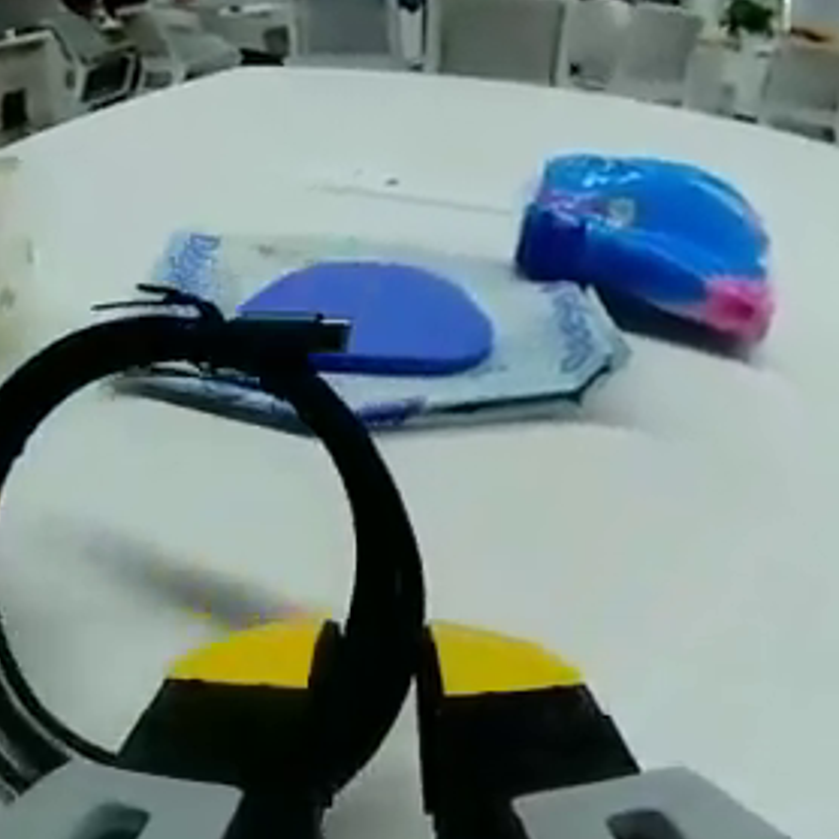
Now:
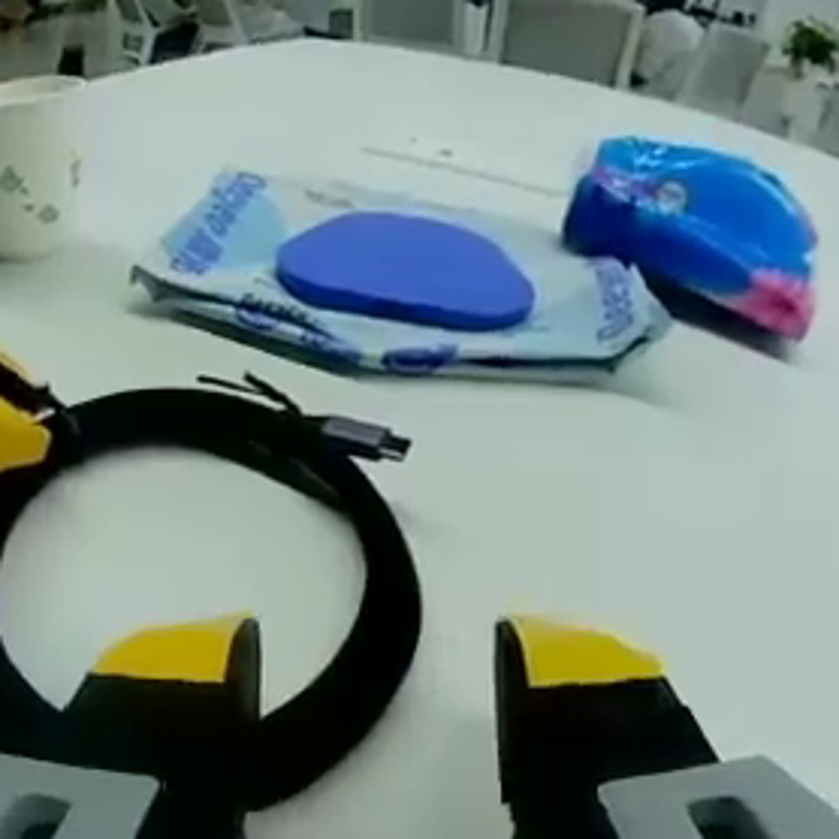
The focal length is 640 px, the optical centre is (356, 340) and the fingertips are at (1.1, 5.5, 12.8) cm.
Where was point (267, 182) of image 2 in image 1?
[219, 242]
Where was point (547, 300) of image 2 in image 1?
[508, 335]
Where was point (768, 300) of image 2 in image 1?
[726, 306]
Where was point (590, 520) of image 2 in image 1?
[567, 557]
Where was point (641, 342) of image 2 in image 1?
[603, 372]
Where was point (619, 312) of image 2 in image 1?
[579, 341]
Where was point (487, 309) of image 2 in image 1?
[449, 352]
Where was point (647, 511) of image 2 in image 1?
[622, 540]
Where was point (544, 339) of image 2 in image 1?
[509, 378]
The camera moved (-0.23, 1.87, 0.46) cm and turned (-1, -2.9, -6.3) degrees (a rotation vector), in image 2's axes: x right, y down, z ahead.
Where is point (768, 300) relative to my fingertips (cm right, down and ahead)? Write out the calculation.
In image 1: (726, 306)
Lens distortion: too large to triangulate
Depth ≈ 25.7 cm
Right of the camera ≈ 19.4 cm
Down from the camera ≈ -1.9 cm
Offset = (right, down, depth) − fingertips = (19.4, -1.9, 25.7) − (1.1, 5.5, 12.8) = (18.3, -7.4, 12.9) cm
Is that point where the fingertips would close? no
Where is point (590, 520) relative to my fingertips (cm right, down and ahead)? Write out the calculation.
In image 1: (567, 557)
Lens distortion: too large to triangulate
Depth ≈ 18.3 cm
Right of the camera ≈ 7.2 cm
Down from the camera ≈ 5.6 cm
Offset = (right, down, depth) − fingertips = (7.2, 5.6, 18.3) − (1.1, 5.5, 12.8) = (6.1, 0.1, 5.5) cm
Is that point where the fingertips would close? no
